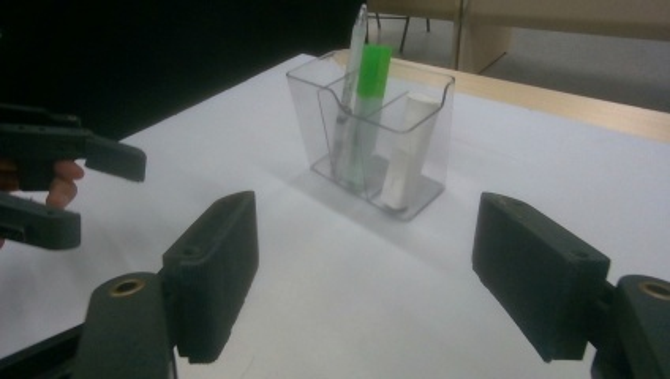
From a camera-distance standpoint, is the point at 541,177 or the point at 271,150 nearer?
the point at 541,177

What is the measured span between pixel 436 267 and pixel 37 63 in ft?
3.228

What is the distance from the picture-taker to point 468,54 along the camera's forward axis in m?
1.740

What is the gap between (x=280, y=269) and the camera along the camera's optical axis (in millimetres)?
263

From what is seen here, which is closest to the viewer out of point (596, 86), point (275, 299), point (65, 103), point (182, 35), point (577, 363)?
point (577, 363)

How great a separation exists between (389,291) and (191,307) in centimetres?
18.8

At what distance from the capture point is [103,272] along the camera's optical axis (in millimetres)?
287

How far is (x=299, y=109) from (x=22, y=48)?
827 millimetres

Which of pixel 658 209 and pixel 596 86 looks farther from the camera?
pixel 596 86

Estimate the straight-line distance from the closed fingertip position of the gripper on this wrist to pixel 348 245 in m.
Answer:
0.164

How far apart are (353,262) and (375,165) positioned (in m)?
0.076

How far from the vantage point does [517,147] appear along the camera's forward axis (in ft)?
1.088

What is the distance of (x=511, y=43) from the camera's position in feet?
6.745

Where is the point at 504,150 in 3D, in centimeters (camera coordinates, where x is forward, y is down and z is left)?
(33.0, -3.7, -16.4)

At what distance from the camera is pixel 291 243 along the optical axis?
28.1 cm

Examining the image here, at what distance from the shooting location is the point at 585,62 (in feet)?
6.054

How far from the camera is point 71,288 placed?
11.01 inches

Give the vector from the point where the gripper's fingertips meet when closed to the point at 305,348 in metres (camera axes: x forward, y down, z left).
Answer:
(0.102, 0.093, 0.027)

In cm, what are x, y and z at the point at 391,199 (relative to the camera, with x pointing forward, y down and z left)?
(27.8, 0.8, -4.6)

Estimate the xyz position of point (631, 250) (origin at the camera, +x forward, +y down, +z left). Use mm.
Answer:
(232, 41, -202)

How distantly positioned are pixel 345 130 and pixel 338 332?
14.6 cm

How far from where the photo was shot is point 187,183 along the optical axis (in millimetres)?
365

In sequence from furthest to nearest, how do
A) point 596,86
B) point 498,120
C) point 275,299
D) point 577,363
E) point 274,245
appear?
point 596,86 → point 498,120 → point 274,245 → point 275,299 → point 577,363

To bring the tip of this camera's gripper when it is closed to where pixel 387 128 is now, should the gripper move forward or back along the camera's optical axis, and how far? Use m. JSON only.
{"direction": "forward", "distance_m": 0.117}

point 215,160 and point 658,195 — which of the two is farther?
point 215,160

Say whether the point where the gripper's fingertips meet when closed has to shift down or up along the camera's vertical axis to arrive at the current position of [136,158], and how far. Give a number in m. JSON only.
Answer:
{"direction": "up", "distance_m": 0.029}

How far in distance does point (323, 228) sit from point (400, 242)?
0.065 metres
